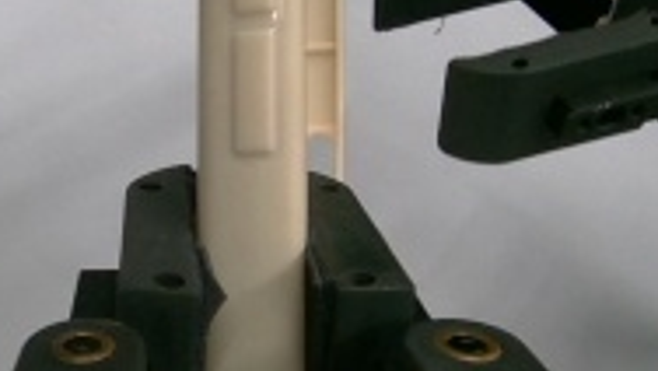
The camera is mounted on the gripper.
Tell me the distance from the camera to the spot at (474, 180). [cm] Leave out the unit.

37

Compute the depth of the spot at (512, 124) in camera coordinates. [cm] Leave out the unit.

16

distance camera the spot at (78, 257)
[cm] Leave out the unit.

22

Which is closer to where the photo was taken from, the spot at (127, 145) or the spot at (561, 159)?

spot at (127, 145)

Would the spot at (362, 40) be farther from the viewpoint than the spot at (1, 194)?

Yes

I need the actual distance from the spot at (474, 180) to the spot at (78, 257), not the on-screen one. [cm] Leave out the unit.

21

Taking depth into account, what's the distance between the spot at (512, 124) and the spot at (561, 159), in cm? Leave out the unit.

29

